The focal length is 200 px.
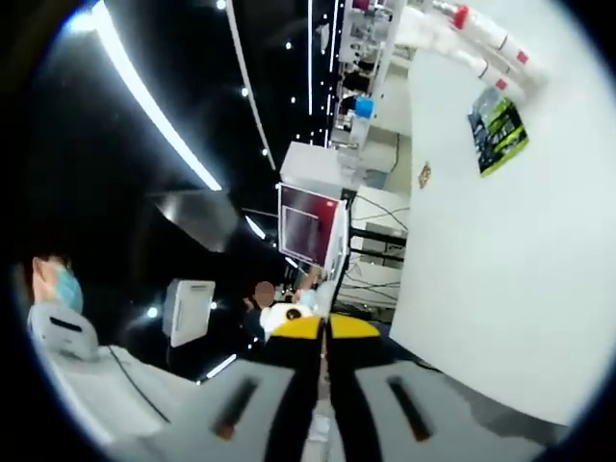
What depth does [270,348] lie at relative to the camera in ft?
0.25

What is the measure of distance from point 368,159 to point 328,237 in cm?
325.1

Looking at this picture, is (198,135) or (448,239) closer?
(448,239)

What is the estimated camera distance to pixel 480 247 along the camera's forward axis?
0.722ft

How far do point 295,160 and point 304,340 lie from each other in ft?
16.33

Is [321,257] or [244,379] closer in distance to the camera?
[244,379]

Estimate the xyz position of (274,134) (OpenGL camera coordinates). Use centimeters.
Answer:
(-107.4, 207.2, -413.3)

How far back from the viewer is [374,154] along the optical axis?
3526mm

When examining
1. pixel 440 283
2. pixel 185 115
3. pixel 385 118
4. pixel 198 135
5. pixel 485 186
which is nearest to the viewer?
pixel 485 186

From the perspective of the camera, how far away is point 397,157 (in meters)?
3.52

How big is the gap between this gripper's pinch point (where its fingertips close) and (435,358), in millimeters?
256

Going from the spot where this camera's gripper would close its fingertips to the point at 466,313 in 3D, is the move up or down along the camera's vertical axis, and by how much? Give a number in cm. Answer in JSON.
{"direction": "down", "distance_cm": 6.7}

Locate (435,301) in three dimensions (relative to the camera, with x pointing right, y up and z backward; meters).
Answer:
(0.204, -0.137, -0.304)

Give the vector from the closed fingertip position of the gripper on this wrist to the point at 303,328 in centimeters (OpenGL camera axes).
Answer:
(-2.1, 0.1, 3.2)

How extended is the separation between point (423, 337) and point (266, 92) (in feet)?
13.69

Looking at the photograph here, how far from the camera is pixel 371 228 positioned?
2011mm

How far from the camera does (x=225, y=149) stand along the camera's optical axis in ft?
9.33

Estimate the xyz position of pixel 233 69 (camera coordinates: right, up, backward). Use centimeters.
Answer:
(-132.3, 232.3, -210.0)

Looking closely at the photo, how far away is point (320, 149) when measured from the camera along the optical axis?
4.66 meters

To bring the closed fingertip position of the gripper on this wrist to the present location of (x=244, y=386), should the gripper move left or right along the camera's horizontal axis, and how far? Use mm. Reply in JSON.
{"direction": "left", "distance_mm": 37}

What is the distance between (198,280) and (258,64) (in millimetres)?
3575

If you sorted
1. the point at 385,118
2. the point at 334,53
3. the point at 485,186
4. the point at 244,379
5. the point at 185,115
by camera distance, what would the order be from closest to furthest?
1. the point at 244,379
2. the point at 485,186
3. the point at 185,115
4. the point at 385,118
5. the point at 334,53

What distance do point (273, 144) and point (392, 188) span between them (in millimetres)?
2768

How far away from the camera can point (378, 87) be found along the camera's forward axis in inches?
91.33

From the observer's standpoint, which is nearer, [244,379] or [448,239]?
[244,379]

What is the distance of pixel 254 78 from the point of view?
8.645ft

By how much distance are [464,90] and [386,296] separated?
1624mm
